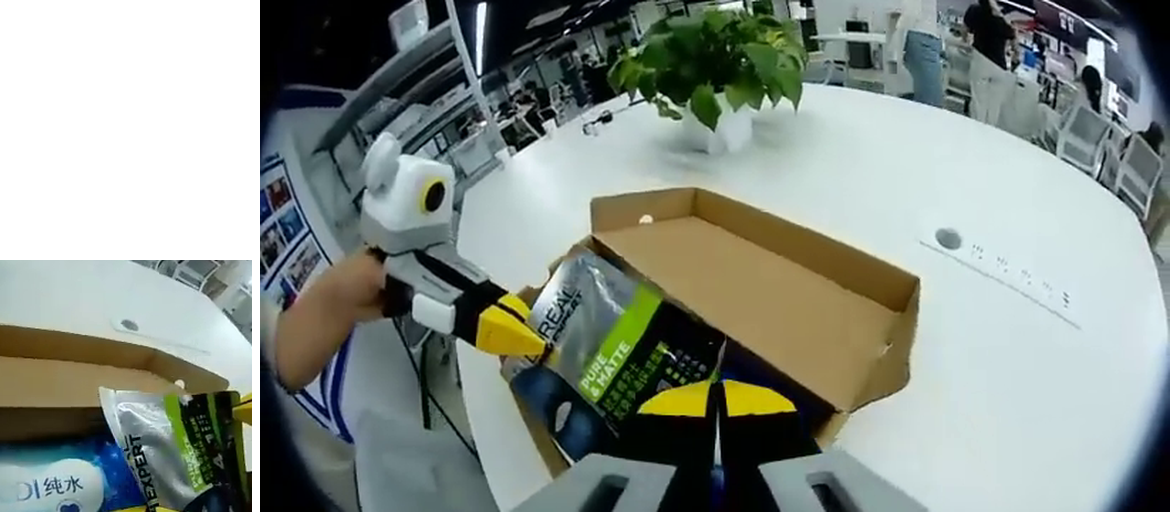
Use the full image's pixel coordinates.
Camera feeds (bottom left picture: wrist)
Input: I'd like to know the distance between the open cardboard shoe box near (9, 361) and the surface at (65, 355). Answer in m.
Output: roughly 0.082m
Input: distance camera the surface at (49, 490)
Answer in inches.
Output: roughly 6.7in
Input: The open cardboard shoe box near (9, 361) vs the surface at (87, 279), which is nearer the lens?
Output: the open cardboard shoe box near (9, 361)
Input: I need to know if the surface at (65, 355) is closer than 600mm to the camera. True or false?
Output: true
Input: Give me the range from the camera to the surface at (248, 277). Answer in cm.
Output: roughly 418.7cm
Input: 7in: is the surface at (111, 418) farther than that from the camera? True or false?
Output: false
